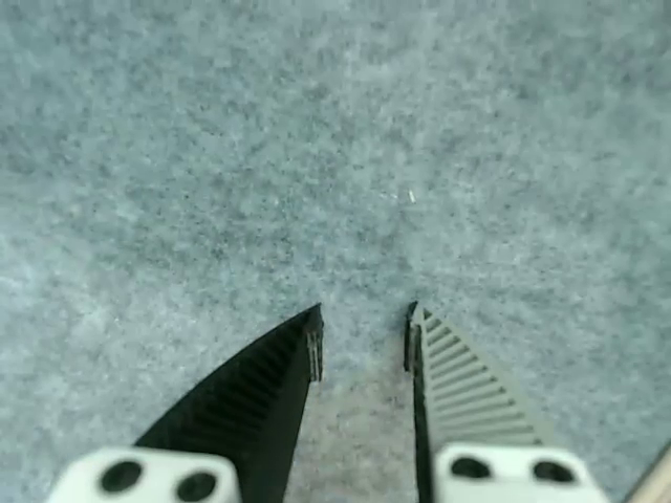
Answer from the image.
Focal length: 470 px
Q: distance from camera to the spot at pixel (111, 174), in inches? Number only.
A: 4.3
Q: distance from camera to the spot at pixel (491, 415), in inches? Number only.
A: 3.4
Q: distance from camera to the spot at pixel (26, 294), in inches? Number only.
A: 4.7
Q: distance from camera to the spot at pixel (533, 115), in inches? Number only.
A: 4.0
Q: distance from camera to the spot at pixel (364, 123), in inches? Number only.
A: 4.1
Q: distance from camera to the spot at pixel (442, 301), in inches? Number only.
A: 4.6
